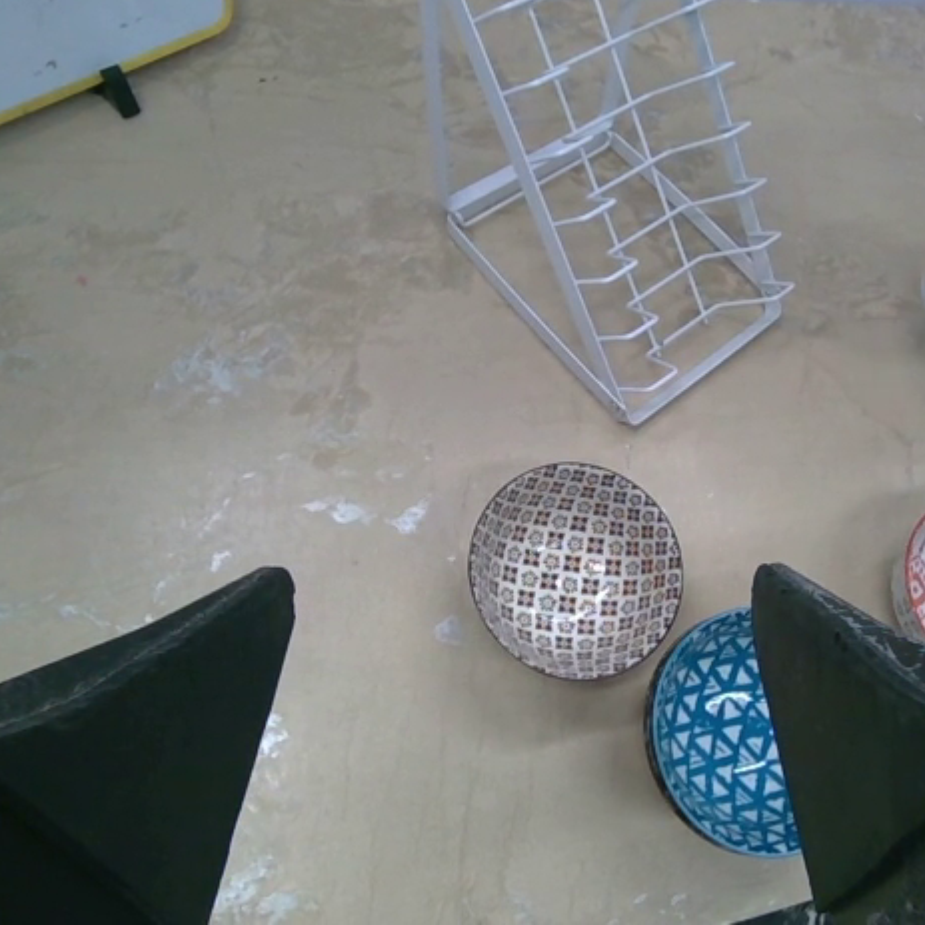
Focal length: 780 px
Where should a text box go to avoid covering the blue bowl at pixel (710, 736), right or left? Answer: left
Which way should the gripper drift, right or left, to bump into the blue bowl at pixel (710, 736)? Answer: right
